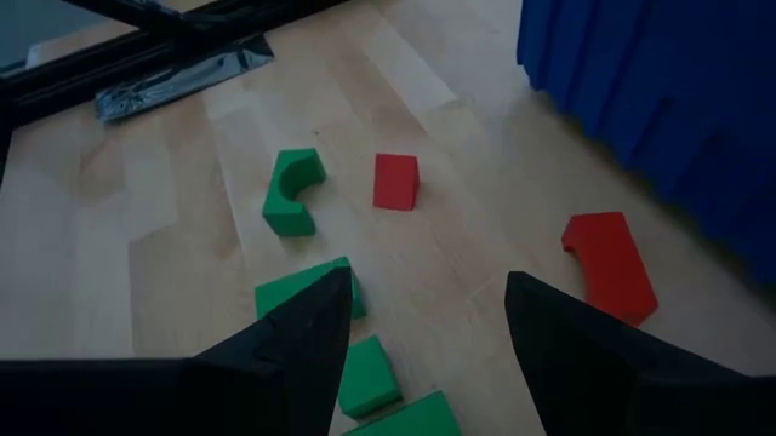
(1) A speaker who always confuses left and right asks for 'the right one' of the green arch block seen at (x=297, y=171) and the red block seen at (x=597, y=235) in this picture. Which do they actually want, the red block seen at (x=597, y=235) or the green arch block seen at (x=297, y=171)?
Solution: The green arch block.
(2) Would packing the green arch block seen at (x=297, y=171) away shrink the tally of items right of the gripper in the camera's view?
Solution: No.
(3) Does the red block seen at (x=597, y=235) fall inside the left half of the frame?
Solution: No.
